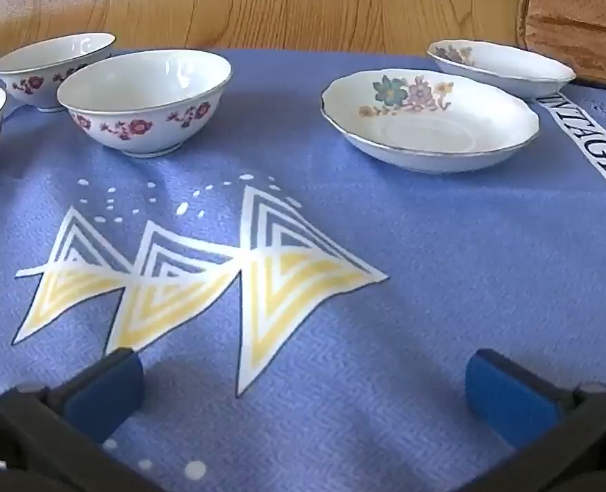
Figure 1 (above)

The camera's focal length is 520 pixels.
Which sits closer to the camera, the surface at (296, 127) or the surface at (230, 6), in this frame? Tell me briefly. The surface at (296, 127) is closer.
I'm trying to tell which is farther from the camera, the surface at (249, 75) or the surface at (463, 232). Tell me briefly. The surface at (249, 75), by depth.
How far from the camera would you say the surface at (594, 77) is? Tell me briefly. I'd estimate 0.380 m.
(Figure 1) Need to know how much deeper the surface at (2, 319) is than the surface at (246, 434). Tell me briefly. Around 0.030 m deeper.
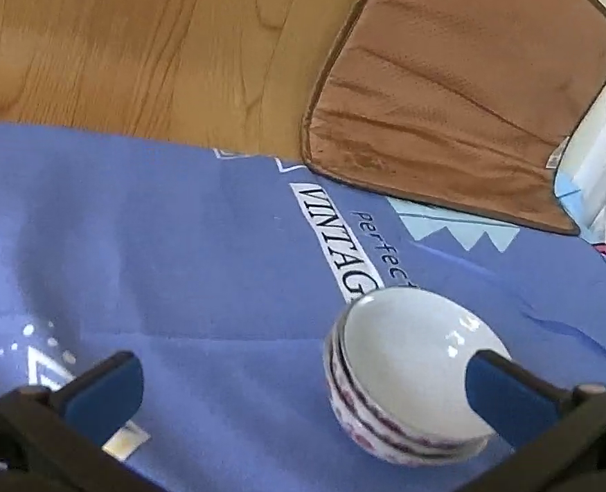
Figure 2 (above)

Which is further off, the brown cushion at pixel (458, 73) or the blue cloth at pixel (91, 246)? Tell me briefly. The brown cushion is the farther one.
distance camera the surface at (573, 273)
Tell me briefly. That's 0.483 m.
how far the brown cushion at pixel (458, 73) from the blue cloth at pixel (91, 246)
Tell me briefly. Best guess: 0.419 m.
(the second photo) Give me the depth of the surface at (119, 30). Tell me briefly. 0.422 m.
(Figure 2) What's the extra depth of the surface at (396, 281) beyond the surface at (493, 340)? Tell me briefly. 0.112 m, approximately.
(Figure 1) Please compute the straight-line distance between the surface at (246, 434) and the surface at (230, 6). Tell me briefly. It's about 0.418 m.
